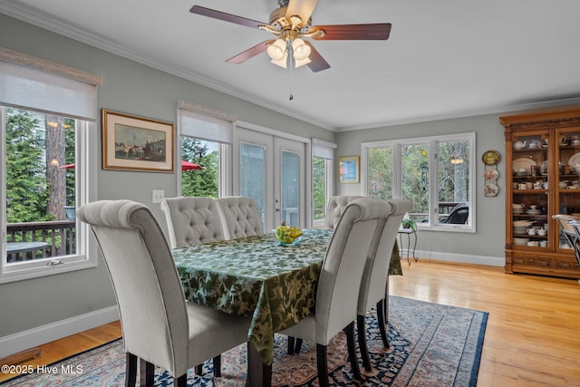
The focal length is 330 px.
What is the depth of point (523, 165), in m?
4.61
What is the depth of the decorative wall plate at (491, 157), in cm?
495.3
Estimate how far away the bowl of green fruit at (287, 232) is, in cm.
231.0
